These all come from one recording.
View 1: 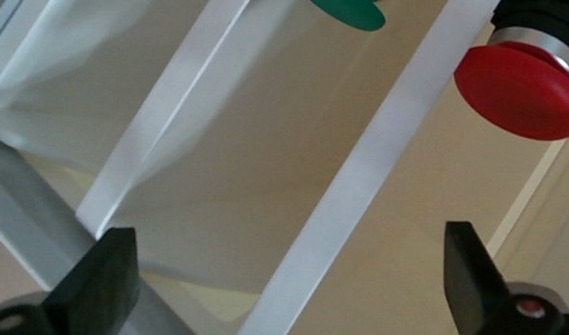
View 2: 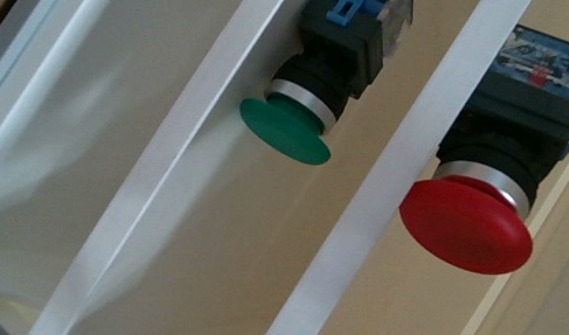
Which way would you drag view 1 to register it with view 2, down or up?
Down.
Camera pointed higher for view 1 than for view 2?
No.
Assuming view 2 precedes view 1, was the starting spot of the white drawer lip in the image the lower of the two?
Yes.
